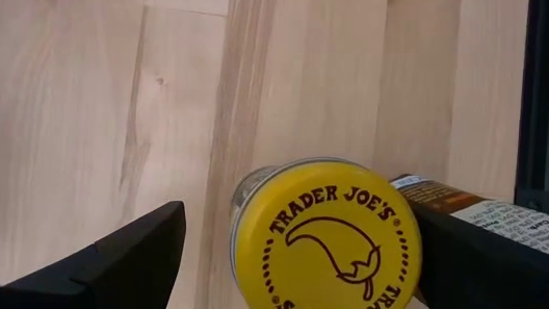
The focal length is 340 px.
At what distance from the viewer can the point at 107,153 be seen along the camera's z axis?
178 mm

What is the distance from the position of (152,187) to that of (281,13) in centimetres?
12.4

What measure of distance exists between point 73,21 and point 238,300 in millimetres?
179

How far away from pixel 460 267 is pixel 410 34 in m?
0.167

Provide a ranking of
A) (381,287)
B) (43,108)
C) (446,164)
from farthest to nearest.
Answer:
(446,164) → (43,108) → (381,287)

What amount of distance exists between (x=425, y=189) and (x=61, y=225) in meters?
0.191

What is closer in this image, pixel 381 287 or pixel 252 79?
pixel 381 287

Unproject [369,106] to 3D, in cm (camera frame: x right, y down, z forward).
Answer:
(5.5, -2.8, 20.1)

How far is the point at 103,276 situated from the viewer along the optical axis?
0.061 metres

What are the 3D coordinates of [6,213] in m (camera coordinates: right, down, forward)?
(-0.142, 0.031, 0.168)

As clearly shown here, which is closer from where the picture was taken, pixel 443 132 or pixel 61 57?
pixel 61 57

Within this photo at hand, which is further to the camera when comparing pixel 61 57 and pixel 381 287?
pixel 61 57

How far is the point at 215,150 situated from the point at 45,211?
0.316 feet

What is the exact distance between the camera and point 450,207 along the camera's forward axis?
0.154m

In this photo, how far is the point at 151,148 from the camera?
7.13 inches

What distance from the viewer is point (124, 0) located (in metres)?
0.184

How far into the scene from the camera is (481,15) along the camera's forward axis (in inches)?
8.50

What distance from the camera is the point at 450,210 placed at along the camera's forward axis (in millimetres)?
152

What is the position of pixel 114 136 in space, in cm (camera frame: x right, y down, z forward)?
(-8.7, -1.0, 17.9)

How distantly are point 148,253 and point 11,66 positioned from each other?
0.528 ft

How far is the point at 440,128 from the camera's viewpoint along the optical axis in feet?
0.679

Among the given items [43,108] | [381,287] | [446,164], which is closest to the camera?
[381,287]

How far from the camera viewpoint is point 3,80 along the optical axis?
0.564 feet
